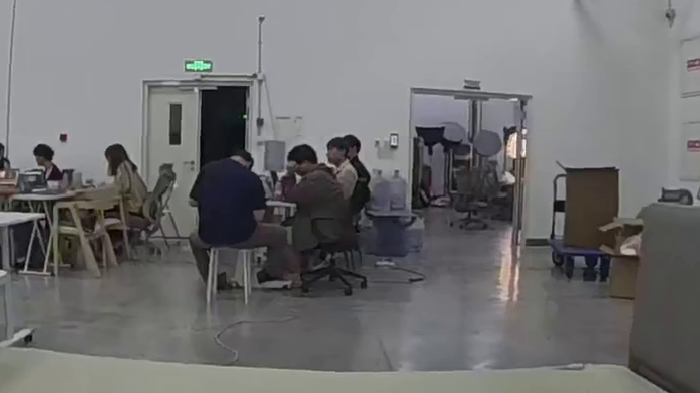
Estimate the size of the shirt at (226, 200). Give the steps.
True size ≈ 62.3 cm
Endpoints: (205, 242), (244, 166)
Size in the image = √((244 − 205)² + (242 − 166)²) = 85 px
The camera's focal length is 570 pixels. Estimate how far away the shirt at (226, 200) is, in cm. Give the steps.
Depth = focal length × true size ÷ size in the image = 570 × 62.3 ÷ 85 = 417.8 cm
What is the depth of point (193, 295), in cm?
458.8
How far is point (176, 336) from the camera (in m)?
3.487
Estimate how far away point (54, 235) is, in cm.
491.3
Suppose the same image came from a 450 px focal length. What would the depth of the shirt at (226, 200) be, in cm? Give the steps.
Depth = focal length × true size ÷ size in the image = 450 × 62.3 ÷ 85 = 329.8 cm
